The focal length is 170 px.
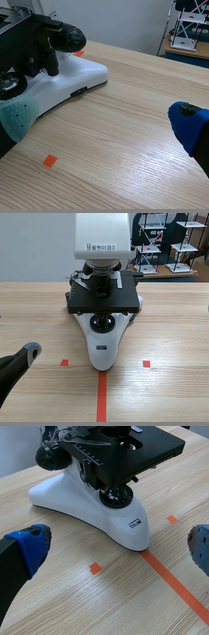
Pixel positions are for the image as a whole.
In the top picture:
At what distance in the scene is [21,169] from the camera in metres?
0.305

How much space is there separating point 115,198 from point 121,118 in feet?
0.516

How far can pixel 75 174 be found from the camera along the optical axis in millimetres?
297

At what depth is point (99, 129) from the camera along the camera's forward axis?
352 mm

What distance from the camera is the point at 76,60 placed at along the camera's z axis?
0.410 meters

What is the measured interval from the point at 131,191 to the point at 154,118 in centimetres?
15.8

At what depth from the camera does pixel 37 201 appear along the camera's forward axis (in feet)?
0.893

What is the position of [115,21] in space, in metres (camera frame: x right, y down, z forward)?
(0.081, -0.628, 1.277)

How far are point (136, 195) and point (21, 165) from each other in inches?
8.14

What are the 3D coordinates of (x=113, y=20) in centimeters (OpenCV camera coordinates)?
(6.8, -63.3, 127.3)

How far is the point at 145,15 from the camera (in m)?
1.216

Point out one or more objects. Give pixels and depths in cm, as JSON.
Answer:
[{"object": "stage knob", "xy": [52, 62], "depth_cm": 30.8}]

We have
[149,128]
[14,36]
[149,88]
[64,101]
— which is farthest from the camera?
[149,88]

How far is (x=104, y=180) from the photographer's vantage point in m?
0.288

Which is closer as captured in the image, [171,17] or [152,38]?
[171,17]

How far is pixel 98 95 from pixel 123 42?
111.3 cm

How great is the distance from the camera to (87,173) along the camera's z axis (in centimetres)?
29.7

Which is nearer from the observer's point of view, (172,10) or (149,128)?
(149,128)
